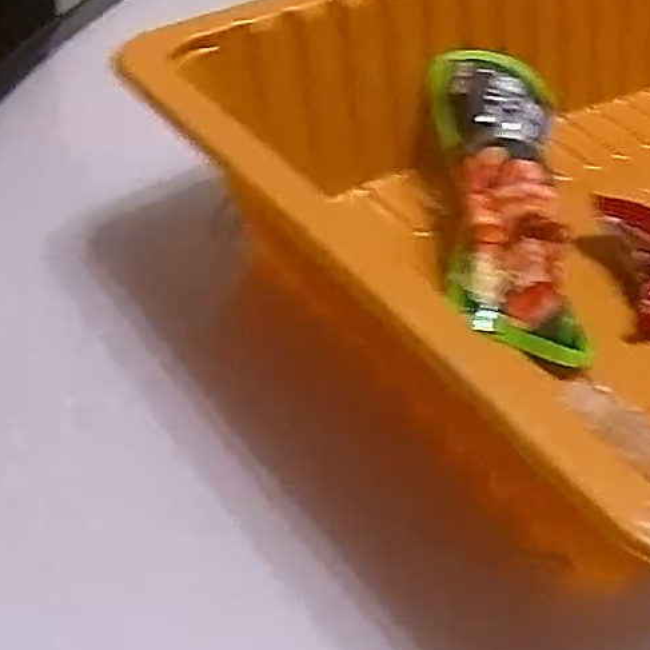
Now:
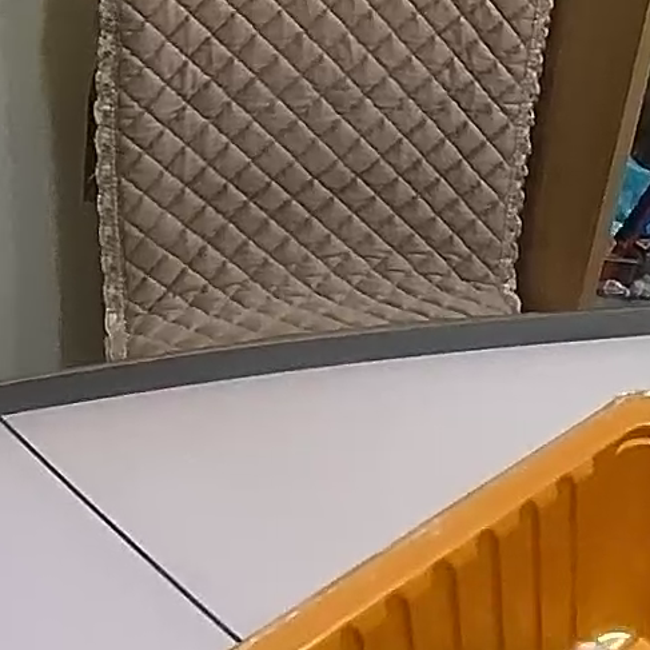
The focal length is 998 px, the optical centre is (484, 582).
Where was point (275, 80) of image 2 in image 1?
out of view
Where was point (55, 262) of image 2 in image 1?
hidden
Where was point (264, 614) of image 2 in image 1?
hidden
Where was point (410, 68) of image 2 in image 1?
out of view
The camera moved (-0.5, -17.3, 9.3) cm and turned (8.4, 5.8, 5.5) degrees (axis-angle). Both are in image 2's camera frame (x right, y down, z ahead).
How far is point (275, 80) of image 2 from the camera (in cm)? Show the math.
In image 1: out of view, so can't triangulate
Depth ≈ 82.3 cm
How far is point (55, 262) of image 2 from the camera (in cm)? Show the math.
In image 1: hidden, so can't triangulate
Depth ≈ 114.6 cm
